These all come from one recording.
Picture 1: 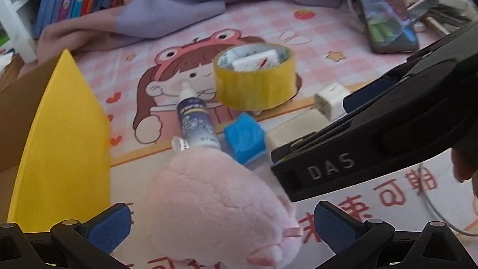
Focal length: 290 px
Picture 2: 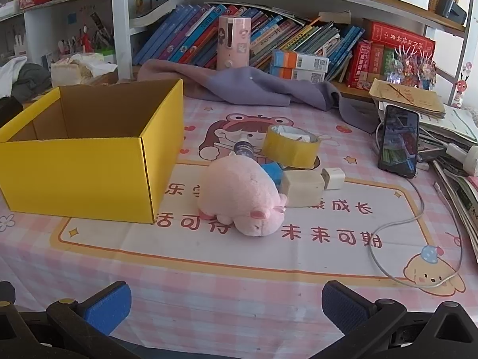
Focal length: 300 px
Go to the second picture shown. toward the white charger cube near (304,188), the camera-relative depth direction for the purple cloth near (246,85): closer
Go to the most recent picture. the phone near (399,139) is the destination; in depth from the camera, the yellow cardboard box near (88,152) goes farther
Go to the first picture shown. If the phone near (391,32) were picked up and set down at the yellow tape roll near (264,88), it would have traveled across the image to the left.
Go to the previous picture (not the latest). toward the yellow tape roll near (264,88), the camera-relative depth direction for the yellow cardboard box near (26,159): farther
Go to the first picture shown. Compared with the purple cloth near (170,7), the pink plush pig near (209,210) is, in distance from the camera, closer.
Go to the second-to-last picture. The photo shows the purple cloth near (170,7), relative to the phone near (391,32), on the left.
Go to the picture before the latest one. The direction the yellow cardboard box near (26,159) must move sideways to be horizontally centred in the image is right.
